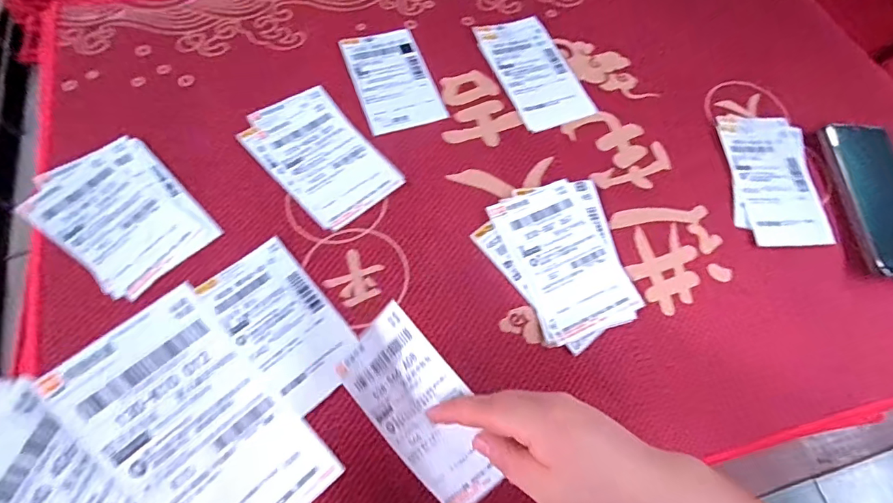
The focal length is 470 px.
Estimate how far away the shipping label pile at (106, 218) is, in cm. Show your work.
Edge pixels: (37, 175), (141, 294)
True size ≈ 13.0 cm
Size in the image = √((141 − 37)² + (294 − 175)²) = 158 px
Distance from the camera = focal length × true size ÷ size in the image = 470 × 13.0 ÷ 158 = 38.7 cm
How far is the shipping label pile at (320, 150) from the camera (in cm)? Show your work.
Edge pixels: (270, 105), (367, 210)
True size ≈ 13.1 cm
Size in the image = √((367 − 270)² + (210 − 105)²) = 143 px
Distance from the camera = focal length × true size ÷ size in the image = 470 × 13.1 ÷ 143 = 43.1 cm
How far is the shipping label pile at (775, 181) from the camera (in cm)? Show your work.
Edge pixels: (761, 118), (786, 247)
True size ≈ 12.6 cm
Size in the image = √((786 − 761)² + (247 − 118)²) = 131 px
Distance from the camera = focal length × true size ÷ size in the image = 470 × 12.6 ÷ 131 = 45.2 cm
